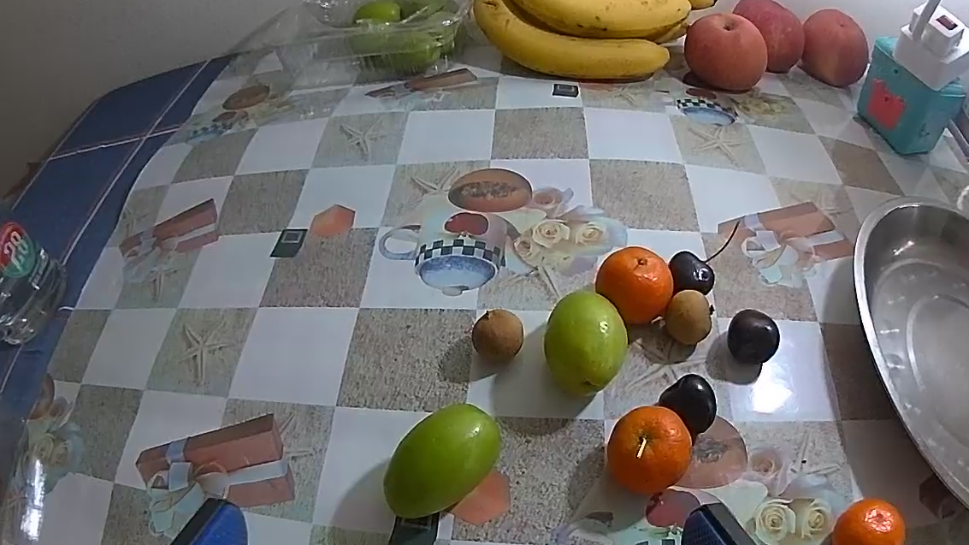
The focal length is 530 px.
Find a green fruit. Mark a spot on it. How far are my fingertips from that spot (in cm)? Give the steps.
Where the fingertips would meet: at (458, 486), depth ≈ 13.1 cm
Green fruit: at (448, 451), depth ≈ 21.2 cm
Forward = object depth - fingertip depth = 21.2 - 13.1 = 8.1 cm
Right of the fingertips ≈ -0.4 cm
Down from the fingertips ≈ 0.7 cm
Total distance = √(forward² + right² + down²) = √(8.1² + (-0.4)² + 0.7²) = 8.1 cm
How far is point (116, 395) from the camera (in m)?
0.286
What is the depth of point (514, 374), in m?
0.262
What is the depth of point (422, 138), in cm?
36.8
